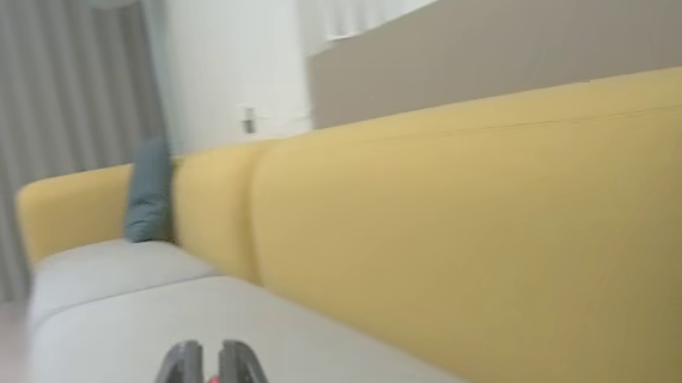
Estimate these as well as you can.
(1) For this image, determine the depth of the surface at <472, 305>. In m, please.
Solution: 0.804 m
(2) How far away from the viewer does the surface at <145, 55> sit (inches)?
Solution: 137.7 in
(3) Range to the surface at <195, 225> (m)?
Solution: 2.006 m
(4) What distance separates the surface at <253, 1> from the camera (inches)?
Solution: 83.0 in
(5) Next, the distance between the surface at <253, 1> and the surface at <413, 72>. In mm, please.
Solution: 932 mm
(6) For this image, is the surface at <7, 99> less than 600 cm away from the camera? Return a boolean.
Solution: true
